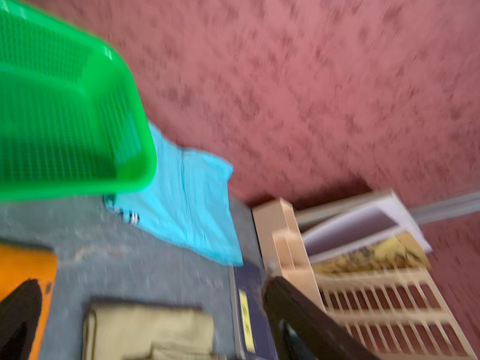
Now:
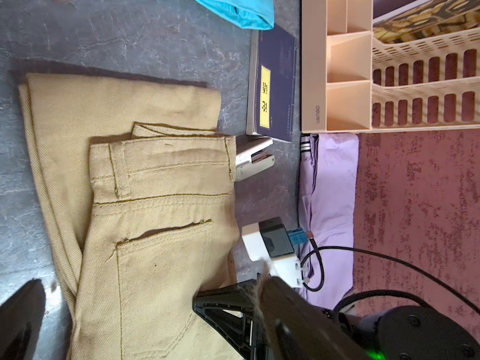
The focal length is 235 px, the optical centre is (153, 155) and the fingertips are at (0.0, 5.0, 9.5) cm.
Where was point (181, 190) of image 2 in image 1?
out of view
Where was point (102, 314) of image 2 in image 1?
out of view
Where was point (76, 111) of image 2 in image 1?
[118, 335]
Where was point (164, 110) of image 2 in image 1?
[173, 332]
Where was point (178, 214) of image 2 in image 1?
out of view
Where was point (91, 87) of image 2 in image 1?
[129, 316]
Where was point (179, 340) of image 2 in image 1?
out of view
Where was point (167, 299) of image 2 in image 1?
out of view
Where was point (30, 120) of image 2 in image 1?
[92, 345]
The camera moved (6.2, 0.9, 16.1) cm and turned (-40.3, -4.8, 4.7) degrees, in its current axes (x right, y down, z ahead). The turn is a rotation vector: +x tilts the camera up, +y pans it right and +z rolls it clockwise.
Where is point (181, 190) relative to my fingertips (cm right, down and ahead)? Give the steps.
Same point in image 1: out of view, so can't triangulate
Depth ≈ 27.1 cm
Right of the camera ≈ 3.1 cm
Down from the camera ≈ 3.7 cm
From the fingertips = (right, down, depth) − fingertips = (3.1, 3.7, 27.1) − (0.0, 5.0, 9.5) = (3.1, -1.3, 17.6) cm
Is that point where the fingertips would close? no
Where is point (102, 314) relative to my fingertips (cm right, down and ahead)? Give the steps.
Same point in image 1: out of view, so can't triangulate
Depth ≈ 22.3 cm
Right of the camera ≈ -4.9 cm
Down from the camera ≈ 14.2 cm
From the fingertips = (right, down, depth) − fingertips = (-4.9, 14.2, 22.3) − (0.0, 5.0, 9.5) = (-4.9, 9.2, 12.8) cm
Is that point where the fingertips would close? no
